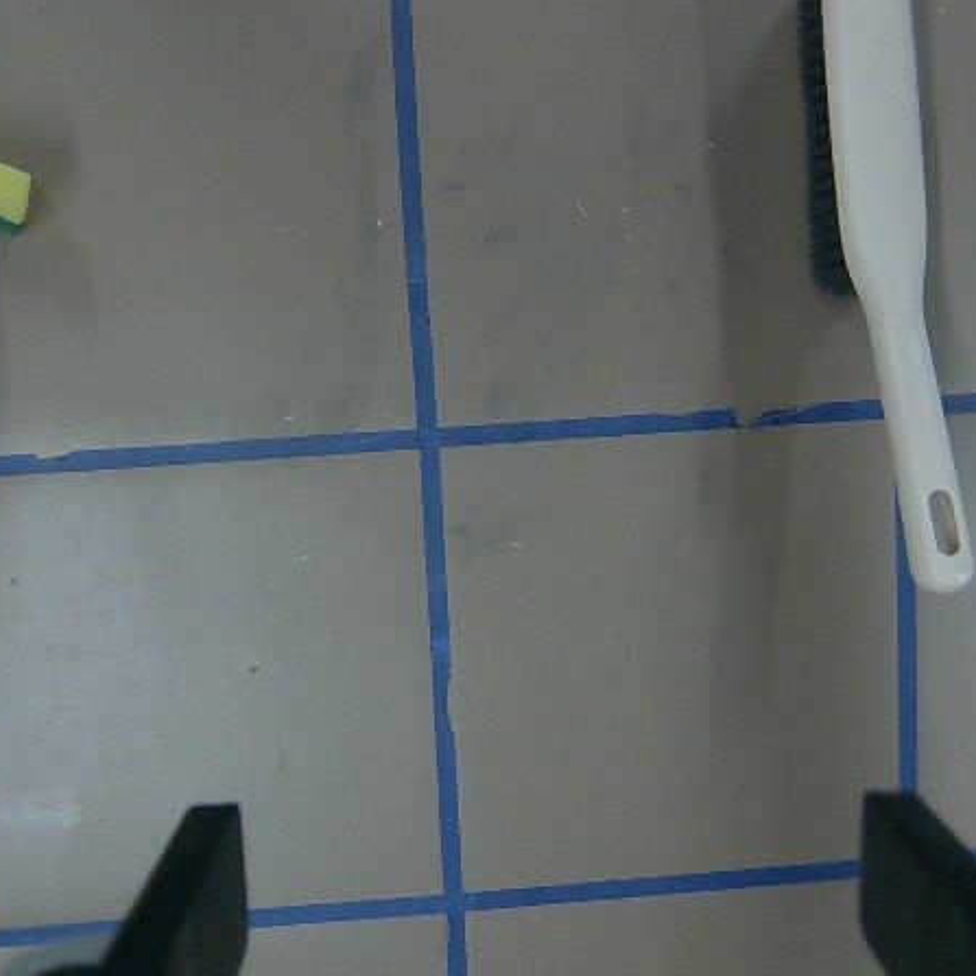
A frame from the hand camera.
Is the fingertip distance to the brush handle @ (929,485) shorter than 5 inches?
No.
